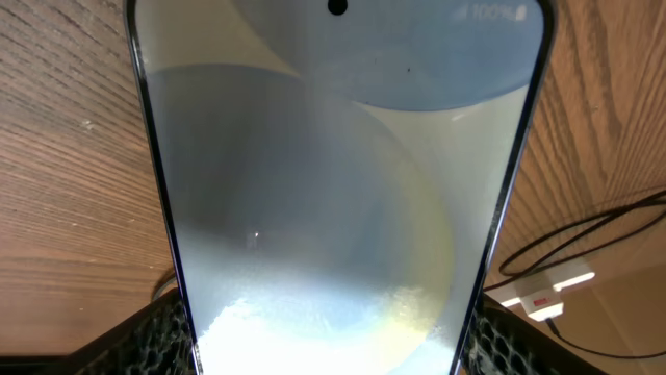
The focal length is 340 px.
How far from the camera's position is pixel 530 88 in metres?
0.06

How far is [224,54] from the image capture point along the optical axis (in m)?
0.06

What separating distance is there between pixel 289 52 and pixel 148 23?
0.03m

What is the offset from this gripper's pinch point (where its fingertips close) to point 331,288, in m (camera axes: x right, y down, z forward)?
(0.000, -0.009, -0.011)

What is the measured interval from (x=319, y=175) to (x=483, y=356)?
0.06m

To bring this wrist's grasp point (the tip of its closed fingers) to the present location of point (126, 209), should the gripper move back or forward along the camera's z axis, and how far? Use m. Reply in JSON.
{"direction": "forward", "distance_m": 0.064}

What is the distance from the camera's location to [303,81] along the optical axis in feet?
0.21

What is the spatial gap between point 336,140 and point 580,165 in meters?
0.23

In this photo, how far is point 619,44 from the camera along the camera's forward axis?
5.61 inches

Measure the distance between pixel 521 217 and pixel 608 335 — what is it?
713 millimetres

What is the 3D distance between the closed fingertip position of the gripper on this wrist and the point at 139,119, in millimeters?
92

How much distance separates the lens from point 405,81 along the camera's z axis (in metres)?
0.06

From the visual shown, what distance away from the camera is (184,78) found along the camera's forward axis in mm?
65

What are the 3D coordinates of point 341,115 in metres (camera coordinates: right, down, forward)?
(0.002, -0.014, 0.067)

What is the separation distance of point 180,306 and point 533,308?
1.741ft

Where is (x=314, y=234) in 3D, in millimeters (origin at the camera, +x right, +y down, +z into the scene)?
(-4, 11, 78)

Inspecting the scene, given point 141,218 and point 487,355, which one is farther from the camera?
point 141,218

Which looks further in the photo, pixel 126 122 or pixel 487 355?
pixel 126 122

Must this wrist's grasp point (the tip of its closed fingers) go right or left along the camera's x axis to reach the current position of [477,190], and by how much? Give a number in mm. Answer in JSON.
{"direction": "right", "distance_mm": 31}

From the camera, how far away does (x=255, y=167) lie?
72 millimetres

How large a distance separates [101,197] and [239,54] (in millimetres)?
123

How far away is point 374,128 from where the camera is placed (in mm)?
67

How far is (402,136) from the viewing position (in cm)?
6.7

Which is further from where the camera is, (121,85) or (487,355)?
(121,85)

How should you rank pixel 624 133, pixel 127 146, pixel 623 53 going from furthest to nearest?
1. pixel 624 133
2. pixel 623 53
3. pixel 127 146

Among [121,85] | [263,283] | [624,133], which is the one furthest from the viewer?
[624,133]

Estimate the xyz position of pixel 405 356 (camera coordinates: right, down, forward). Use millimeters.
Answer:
(19, 46, 91)
